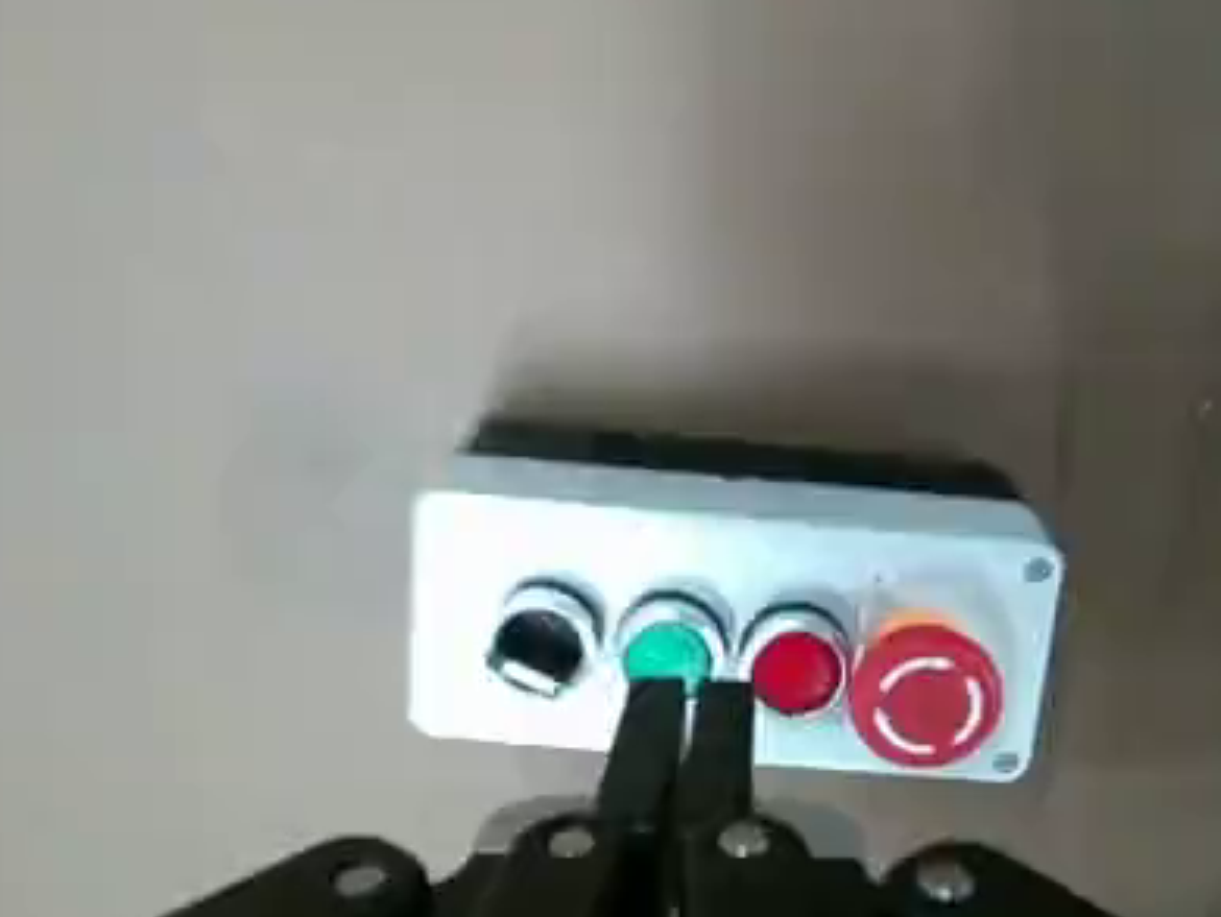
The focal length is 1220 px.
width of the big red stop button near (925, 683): 4 cm
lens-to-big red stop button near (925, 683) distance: 31 cm
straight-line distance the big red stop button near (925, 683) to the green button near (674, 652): 6 cm
